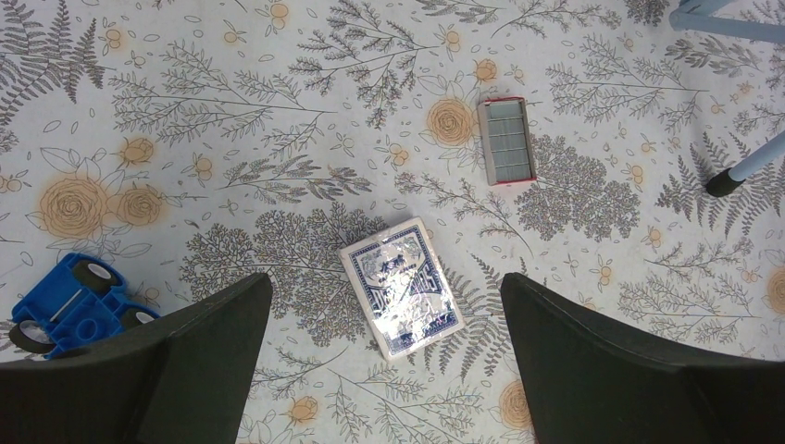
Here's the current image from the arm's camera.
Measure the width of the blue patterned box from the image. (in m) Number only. 0.063
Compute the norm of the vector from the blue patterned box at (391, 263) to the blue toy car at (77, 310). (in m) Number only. 0.202
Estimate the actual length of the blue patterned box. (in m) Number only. 0.089
